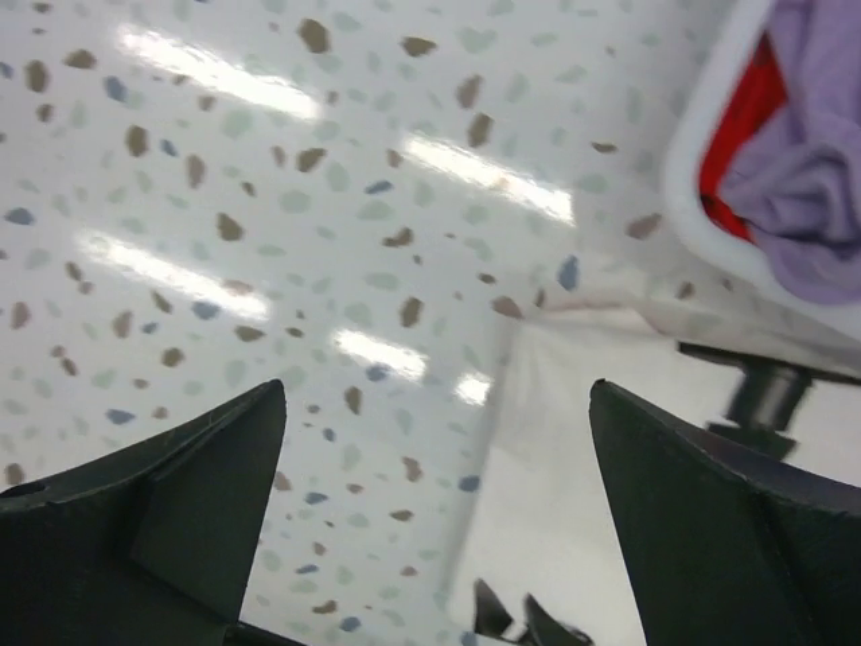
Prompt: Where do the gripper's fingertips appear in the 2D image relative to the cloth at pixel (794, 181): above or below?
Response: below

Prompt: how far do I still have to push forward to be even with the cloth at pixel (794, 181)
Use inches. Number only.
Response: 4.2

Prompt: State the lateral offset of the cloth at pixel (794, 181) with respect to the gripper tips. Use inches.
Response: right by 5.9

